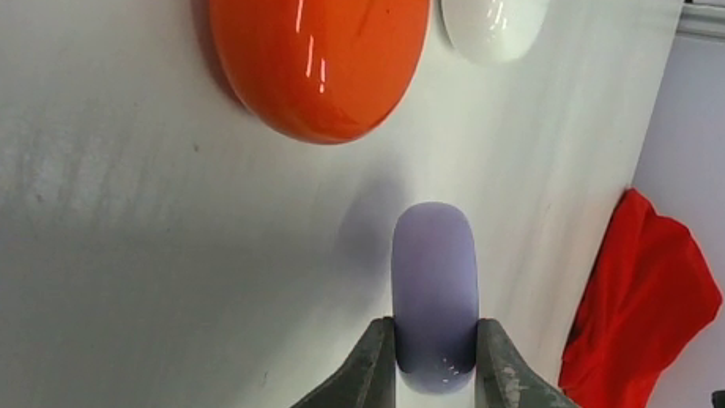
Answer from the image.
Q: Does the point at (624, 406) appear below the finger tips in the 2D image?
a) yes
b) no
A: a) yes
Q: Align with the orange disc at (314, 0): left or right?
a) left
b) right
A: a) left
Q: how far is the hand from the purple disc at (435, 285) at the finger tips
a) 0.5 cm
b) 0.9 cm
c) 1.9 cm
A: c) 1.9 cm
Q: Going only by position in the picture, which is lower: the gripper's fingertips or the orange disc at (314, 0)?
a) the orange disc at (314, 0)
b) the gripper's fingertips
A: b) the gripper's fingertips
